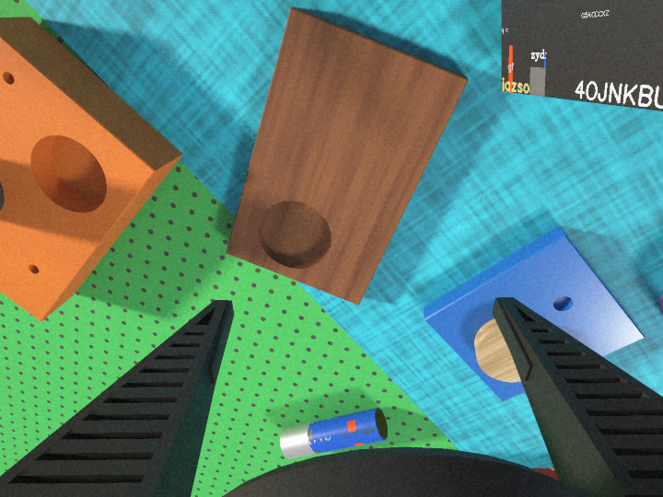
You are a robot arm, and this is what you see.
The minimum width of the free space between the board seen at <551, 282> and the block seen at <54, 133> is 0.139 meters.
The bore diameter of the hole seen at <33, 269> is 0.005 meters.
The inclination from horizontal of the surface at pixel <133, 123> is 90°.
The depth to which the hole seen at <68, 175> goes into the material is 0.013 meters.
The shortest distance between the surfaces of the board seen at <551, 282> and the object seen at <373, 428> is 0.064 meters.
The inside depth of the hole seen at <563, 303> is 0.003 meters.
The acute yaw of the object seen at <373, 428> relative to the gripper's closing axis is 26°.
